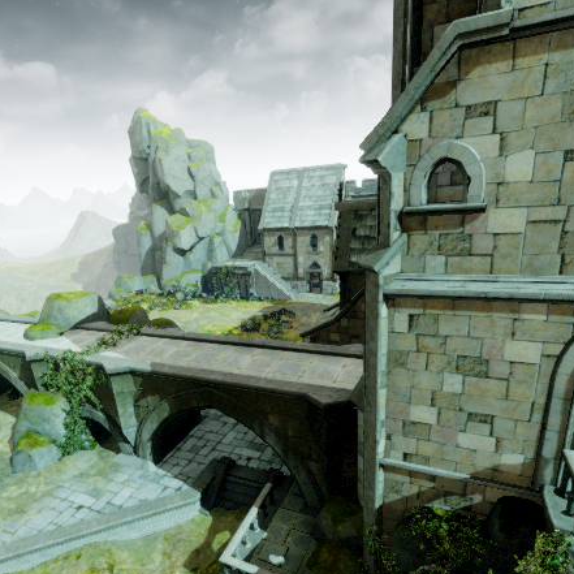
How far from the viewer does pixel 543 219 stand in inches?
330

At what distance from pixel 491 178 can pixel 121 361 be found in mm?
14796

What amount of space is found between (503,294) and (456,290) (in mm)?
823

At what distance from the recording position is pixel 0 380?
987 inches

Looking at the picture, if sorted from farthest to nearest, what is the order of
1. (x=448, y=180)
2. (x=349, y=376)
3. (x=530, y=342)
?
(x=349, y=376) → (x=448, y=180) → (x=530, y=342)

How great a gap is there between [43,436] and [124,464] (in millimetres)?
4112

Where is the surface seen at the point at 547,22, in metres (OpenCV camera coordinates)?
(4.12, -4.18, 7.65)

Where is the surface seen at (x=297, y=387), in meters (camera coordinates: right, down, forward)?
(0.31, 3.48, 14.09)

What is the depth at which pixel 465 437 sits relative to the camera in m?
9.70

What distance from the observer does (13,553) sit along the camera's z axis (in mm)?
13129

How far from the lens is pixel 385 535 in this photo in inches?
419

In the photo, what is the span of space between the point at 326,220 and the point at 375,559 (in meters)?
37.4

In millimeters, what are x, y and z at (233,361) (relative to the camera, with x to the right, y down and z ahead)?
(-2277, 3146, 17025)

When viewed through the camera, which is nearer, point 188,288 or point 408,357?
point 408,357

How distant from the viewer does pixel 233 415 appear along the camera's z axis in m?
15.1

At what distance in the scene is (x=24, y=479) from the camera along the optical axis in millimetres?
16708

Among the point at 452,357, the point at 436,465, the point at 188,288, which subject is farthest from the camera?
the point at 188,288

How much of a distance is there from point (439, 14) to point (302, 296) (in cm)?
3788

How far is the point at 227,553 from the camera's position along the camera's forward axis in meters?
12.1

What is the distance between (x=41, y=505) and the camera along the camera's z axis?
15440 millimetres

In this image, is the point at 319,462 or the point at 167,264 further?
the point at 167,264

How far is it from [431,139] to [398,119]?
29.8 inches
